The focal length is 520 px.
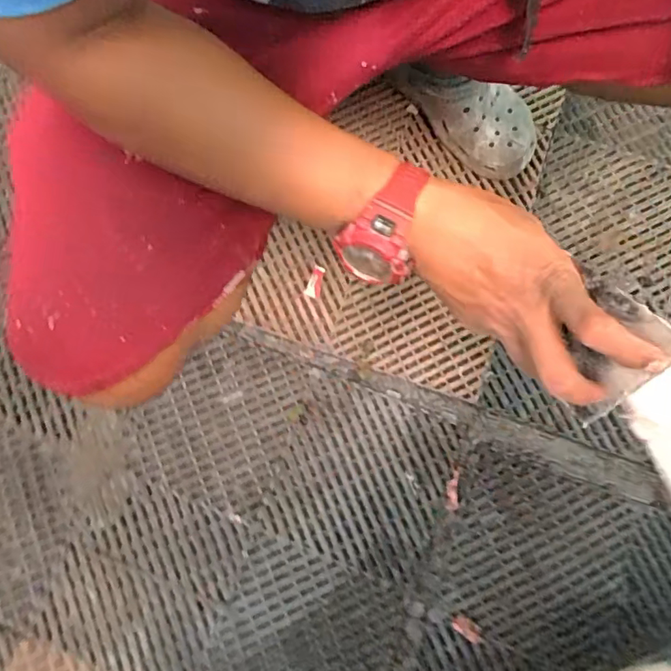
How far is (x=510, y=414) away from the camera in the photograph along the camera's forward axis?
668 mm

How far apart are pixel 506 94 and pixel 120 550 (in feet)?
2.493

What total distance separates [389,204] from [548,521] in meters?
0.502

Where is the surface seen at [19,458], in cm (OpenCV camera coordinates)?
(-38.4, 14.4, 66.8)

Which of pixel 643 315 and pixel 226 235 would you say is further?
pixel 226 235

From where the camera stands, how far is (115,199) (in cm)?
33.1

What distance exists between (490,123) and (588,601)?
59.4 cm

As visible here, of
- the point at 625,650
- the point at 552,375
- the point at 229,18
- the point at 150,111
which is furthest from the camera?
the point at 625,650

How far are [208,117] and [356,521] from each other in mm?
510

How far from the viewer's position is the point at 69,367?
335 millimetres

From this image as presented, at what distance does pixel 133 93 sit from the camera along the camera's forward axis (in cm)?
27.5

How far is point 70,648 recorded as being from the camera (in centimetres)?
64.9

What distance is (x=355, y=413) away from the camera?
2.202ft

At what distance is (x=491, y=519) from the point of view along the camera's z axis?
0.651m

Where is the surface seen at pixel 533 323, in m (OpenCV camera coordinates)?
(0.123, -0.009, 0.324)

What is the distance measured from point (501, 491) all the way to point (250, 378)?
0.338 metres

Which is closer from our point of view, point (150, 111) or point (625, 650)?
point (150, 111)

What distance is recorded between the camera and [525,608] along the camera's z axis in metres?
0.643

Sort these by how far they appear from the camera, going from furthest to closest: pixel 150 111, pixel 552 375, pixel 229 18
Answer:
pixel 229 18 → pixel 552 375 → pixel 150 111

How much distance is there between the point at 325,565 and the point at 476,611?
181 mm

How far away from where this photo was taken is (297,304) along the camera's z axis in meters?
0.688

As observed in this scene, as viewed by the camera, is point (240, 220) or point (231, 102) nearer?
point (231, 102)

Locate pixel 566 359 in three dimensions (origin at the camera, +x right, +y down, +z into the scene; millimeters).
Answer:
(143, 13, 322)
